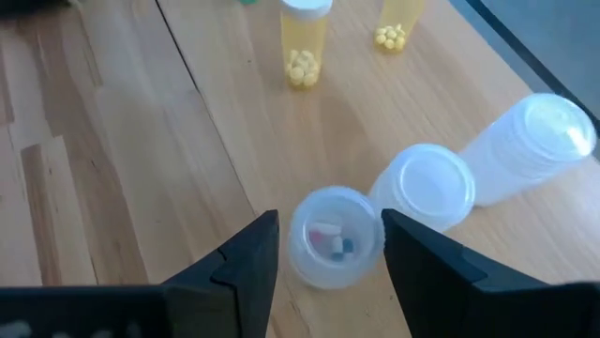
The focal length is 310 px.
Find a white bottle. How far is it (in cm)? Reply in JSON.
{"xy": [538, 140], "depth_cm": 11.8}
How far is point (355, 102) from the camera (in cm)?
19.1
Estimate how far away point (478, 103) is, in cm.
19.4
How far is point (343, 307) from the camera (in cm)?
14.6
